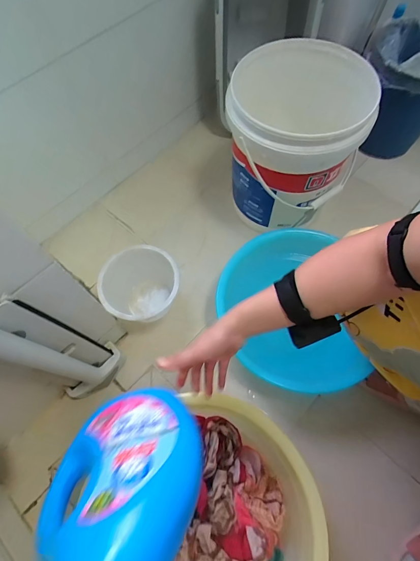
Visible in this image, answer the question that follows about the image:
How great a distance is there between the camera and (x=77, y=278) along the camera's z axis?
33.93 inches

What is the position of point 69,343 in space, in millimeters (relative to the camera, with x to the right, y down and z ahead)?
(-252, 114, 561)

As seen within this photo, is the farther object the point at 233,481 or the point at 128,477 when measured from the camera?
the point at 233,481

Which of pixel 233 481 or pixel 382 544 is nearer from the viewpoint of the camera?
pixel 233 481

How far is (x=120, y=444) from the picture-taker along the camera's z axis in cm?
30.7

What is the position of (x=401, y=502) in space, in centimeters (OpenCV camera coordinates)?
(39.7, 45.8, 64.3)

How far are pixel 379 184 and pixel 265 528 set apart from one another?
1.074 metres

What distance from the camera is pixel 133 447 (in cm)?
29.9

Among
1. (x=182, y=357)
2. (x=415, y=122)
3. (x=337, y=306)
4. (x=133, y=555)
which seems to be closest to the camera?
(x=133, y=555)

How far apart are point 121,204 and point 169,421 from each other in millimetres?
758

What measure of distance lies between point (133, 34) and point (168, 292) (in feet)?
2.892

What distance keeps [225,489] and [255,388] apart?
9.56 inches

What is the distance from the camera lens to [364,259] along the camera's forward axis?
35.9 centimetres

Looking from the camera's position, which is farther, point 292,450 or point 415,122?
point 415,122

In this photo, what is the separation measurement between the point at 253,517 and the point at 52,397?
49.9 cm

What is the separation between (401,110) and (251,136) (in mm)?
509

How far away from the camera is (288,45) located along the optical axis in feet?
2.221

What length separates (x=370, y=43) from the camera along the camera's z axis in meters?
0.951

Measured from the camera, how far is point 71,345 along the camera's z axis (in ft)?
1.881

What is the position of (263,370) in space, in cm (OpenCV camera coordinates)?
(11.2, 19.0, 65.4)

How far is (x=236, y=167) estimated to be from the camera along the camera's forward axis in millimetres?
766

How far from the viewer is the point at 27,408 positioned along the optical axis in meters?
0.696

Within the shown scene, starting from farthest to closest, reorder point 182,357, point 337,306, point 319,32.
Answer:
point 319,32 → point 182,357 → point 337,306
